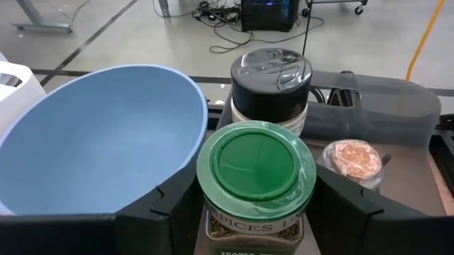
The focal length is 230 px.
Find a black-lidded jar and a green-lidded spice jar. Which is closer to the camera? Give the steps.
Black-lidded jar: at (270, 80), depth: about 12.2 cm
Green-lidded spice jar: at (256, 173), depth: about 8.2 cm
Comparison: 8.2 < 12.2
Answer: green-lidded spice jar
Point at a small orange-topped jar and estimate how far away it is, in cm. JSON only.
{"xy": [349, 159], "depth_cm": 14.2}
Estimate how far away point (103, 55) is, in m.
2.012
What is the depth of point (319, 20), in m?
2.215
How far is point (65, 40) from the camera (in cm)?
224.6
